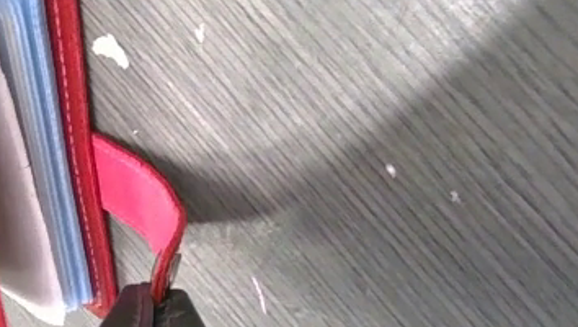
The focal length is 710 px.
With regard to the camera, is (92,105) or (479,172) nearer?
(479,172)

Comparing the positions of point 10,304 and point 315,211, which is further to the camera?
point 10,304

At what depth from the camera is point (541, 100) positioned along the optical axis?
110 mm

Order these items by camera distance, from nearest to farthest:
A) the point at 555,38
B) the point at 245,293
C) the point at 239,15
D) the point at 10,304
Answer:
the point at 555,38
the point at 239,15
the point at 245,293
the point at 10,304

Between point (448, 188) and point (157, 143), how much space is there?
0.07 metres

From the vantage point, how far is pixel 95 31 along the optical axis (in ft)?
0.51

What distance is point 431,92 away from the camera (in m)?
0.12

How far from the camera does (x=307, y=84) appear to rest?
0.429ft

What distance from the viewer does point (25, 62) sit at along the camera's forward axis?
146mm

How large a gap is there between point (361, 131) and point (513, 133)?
2.6 centimetres

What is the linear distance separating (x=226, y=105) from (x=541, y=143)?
2.32 inches

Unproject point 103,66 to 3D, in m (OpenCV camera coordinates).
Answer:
(-0.042, -0.022, 0.158)

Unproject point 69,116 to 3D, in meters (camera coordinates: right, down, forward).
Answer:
(-0.051, -0.011, 0.160)

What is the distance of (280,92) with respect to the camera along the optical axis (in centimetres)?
13.5

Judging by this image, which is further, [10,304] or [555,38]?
[10,304]

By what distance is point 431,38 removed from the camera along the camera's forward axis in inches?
4.53

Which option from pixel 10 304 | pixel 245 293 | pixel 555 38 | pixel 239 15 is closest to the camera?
pixel 555 38

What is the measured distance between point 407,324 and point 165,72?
71mm

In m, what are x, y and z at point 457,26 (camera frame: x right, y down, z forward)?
(0.024, -0.020, 0.112)

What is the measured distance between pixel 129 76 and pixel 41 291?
65 mm

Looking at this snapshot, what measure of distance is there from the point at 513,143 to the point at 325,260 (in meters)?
0.05

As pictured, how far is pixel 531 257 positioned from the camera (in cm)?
12.2

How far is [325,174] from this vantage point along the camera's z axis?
137mm
